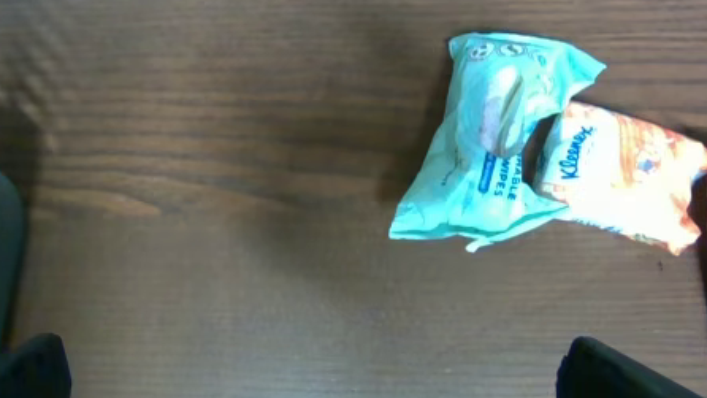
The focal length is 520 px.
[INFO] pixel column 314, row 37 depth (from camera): 29.6 centimetres
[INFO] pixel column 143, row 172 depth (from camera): 27.9 centimetres
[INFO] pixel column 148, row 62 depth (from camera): 29.4 centimetres
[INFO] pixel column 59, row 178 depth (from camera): 27.8 centimetres
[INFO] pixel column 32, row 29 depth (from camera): 30.0 centimetres
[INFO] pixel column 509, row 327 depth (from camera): 26.0 centimetres
